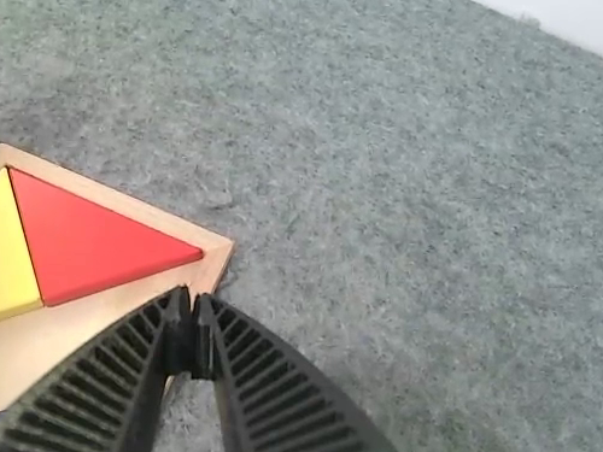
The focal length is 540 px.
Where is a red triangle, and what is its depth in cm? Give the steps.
Pixel: (88, 250)
Edges: (68, 300), (108, 208)
Span in the image = √((108 − 68)² + (300 − 208)²) = 100 px
Actual span ≈ 4.4 cm
Distance from the camera = focal length × actual span ÷ span in the image = 540 × 4.4 ÷ 100 = 23.8 cm
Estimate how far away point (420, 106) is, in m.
0.308
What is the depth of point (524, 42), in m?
0.343
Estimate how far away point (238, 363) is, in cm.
10.7
